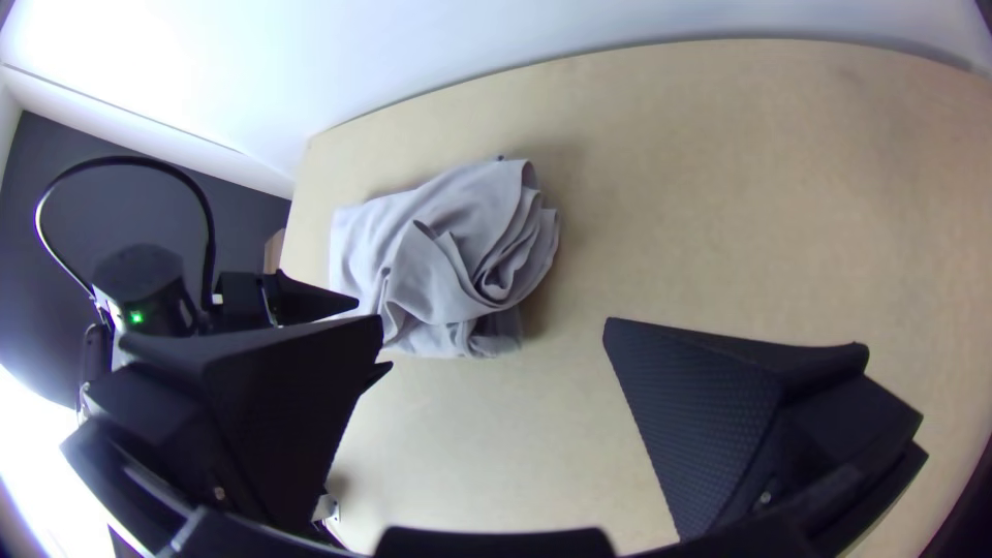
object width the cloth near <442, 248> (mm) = 178
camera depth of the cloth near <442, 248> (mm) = 298
